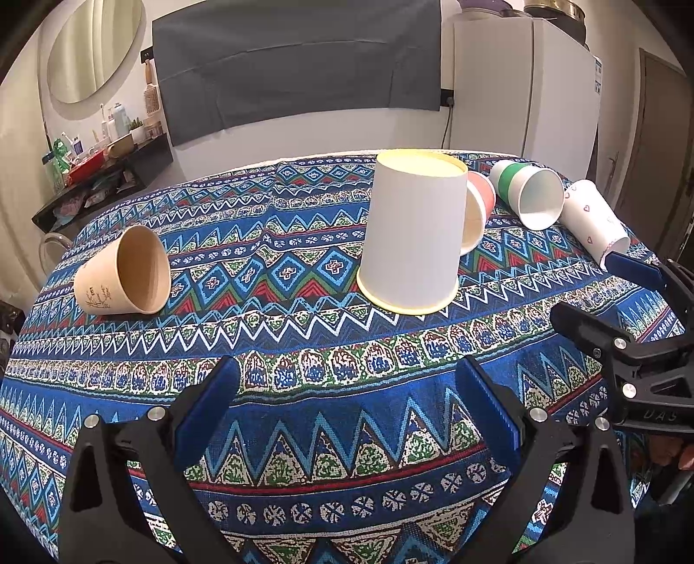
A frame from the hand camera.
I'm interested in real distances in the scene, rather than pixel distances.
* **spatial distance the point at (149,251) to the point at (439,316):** 24 centimeters
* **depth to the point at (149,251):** 19 centimeters
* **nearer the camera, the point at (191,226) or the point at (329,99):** The point at (191,226)
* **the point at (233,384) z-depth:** 10 centimeters
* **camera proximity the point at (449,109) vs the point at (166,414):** The point at (166,414)
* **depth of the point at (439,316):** 17 centimeters
